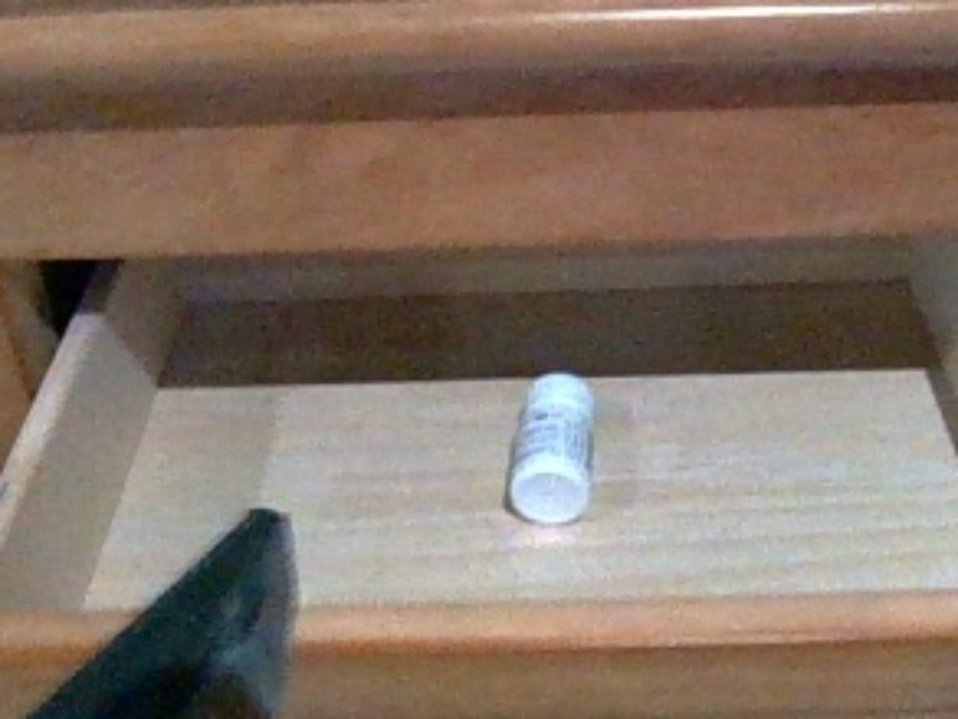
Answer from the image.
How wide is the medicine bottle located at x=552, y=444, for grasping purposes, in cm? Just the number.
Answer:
3.0
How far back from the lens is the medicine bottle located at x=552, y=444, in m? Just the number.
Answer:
0.485
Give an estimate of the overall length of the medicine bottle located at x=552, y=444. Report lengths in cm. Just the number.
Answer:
6.2
